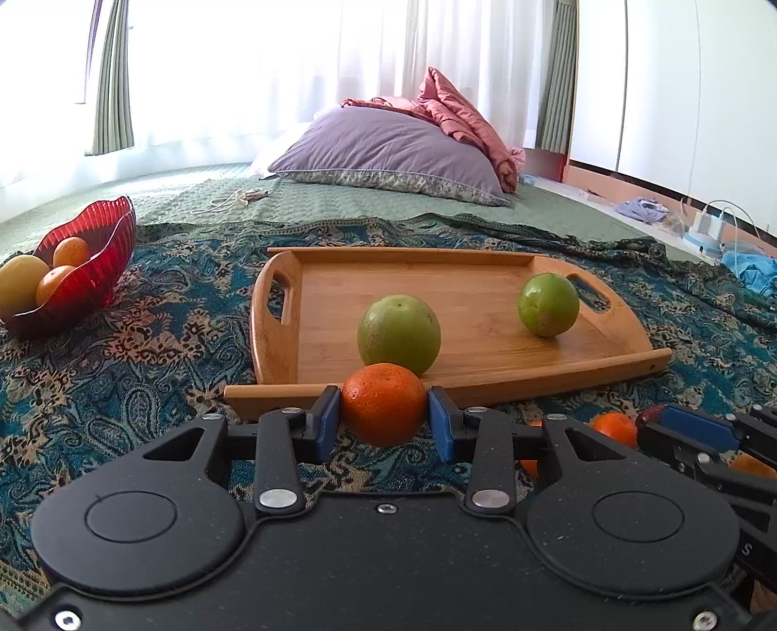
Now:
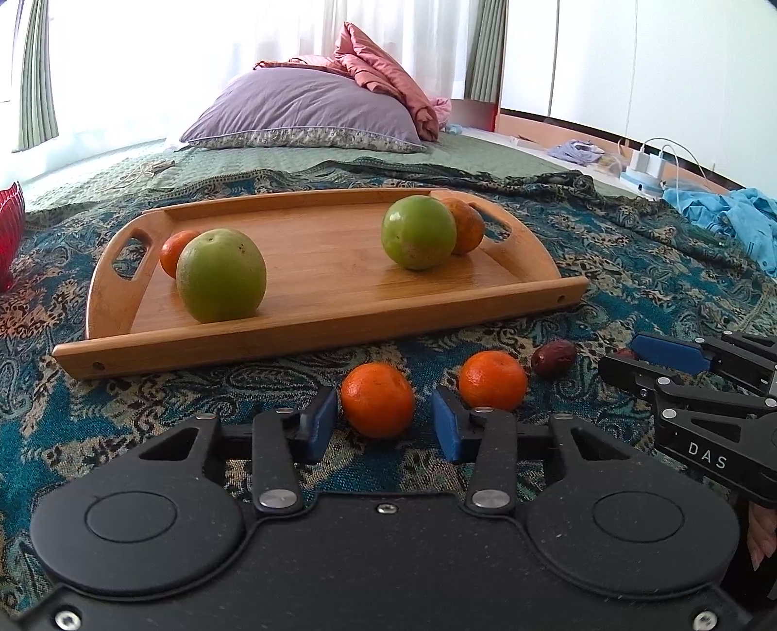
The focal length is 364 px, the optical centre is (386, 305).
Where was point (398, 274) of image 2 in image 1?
[529, 340]
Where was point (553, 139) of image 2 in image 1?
[621, 195]
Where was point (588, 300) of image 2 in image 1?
[669, 368]
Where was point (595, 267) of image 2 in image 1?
[673, 338]
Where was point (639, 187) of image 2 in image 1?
[700, 249]
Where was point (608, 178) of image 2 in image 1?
[672, 239]
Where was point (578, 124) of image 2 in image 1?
[643, 180]
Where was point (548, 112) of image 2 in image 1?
[615, 167]
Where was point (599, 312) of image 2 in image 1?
[678, 378]
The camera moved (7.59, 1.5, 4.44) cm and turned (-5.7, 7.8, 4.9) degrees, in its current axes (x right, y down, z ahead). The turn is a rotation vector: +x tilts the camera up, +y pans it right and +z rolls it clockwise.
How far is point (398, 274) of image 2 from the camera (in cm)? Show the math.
In image 1: (529, 340)
Lens distortion: too large to triangulate
Estimated depth ≈ 28.0 cm
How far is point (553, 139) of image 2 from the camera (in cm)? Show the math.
In image 1: (621, 195)
Lens distortion: too large to triangulate
Estimated depth ≈ 130.8 cm
